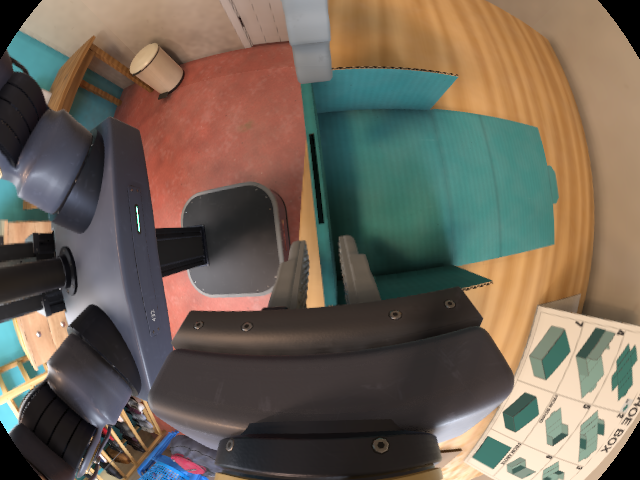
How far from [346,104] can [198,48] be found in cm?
162.8

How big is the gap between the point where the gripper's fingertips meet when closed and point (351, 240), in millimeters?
25

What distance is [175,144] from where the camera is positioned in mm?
1107

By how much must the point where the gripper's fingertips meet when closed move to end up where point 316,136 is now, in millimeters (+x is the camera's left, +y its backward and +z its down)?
(5, 14, -83)

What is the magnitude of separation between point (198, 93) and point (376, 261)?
155.9 cm

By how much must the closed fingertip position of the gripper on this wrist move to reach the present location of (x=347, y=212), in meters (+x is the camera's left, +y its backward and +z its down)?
(-0.026, -0.067, -0.036)

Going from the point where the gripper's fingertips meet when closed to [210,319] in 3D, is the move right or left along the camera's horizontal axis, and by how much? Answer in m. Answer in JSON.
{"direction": "left", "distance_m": 0.045}

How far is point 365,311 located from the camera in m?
0.071

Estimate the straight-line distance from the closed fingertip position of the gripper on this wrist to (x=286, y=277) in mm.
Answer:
52

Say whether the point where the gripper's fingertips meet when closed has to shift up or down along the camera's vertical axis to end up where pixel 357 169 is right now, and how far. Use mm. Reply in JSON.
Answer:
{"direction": "up", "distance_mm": 83}

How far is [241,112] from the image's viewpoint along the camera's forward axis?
1.076 metres

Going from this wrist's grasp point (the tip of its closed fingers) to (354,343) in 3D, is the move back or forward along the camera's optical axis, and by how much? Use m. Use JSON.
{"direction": "back", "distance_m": 0.104}

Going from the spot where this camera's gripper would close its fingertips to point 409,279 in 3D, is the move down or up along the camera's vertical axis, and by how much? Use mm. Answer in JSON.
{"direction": "down", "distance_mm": 31}

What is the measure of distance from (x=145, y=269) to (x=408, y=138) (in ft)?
1.241

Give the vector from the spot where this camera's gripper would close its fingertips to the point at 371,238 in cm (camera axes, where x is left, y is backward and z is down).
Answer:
(-5.2, -6.7, -0.9)

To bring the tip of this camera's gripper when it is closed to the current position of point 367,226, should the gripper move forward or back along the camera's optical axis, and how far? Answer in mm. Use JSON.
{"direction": "forward", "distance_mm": 67}

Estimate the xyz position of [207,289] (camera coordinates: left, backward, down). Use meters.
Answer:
(0.503, -0.886, 0.221)

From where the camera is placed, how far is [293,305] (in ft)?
0.320

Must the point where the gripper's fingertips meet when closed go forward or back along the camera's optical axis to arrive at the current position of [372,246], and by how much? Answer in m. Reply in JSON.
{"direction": "forward", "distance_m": 0.068}

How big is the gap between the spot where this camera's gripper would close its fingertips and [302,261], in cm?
3.4
